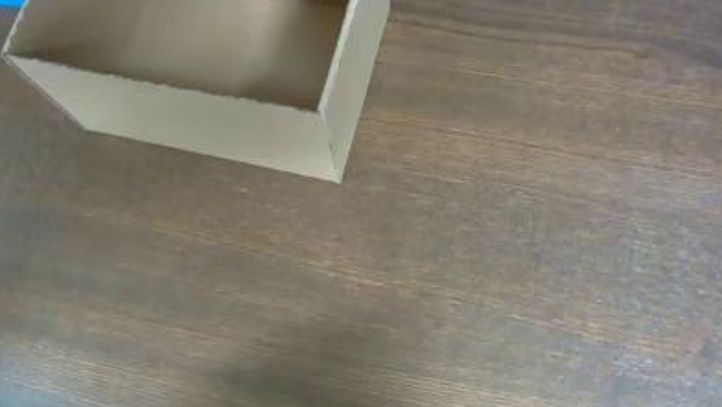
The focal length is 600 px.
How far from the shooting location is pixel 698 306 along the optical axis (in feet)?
1.18

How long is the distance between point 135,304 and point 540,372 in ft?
0.83

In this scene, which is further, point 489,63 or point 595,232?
point 489,63

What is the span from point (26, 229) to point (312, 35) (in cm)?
24.5

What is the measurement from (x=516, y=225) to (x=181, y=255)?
21.5cm

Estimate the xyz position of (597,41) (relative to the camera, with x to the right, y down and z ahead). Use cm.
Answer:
(15.3, -10.6, 41.3)

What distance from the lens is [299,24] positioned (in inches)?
16.97

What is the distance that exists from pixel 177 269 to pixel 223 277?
0.106ft

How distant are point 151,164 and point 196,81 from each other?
0.07 meters

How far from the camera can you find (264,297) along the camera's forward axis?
0.37 meters

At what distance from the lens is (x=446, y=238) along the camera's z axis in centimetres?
37.9

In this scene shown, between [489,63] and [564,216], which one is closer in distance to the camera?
[564,216]

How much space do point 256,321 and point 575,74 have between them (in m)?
0.26

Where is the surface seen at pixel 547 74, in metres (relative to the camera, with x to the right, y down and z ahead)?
(0.120, -0.084, 0.408)

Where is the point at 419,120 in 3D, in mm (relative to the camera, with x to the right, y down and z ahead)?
(37, -55, 404)

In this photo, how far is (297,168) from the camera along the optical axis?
0.39 m

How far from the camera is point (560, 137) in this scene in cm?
39.5

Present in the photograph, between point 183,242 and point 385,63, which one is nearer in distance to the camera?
point 183,242

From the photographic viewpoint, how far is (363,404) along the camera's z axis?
0.35 meters

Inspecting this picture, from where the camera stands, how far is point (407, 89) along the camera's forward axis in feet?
1.35

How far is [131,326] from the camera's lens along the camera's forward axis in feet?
1.22
